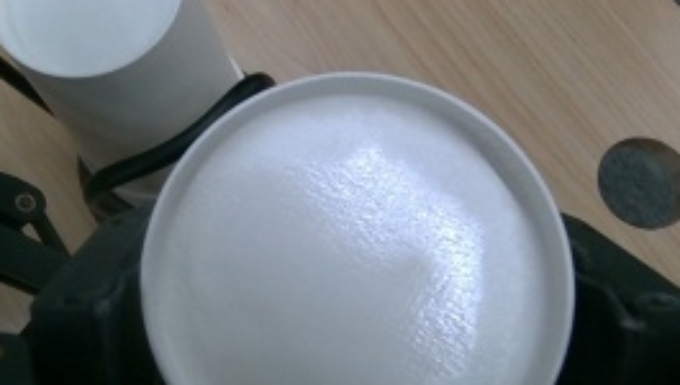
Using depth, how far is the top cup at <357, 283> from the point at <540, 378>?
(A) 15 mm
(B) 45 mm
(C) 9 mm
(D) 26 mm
(D) 26 mm
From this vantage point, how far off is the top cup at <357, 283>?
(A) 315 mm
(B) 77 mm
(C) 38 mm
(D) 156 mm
(B) 77 mm
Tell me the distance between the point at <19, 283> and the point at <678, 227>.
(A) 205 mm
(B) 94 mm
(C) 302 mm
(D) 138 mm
(C) 302 mm
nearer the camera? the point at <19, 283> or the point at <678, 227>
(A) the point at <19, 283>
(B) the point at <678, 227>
(A) the point at <19, 283>
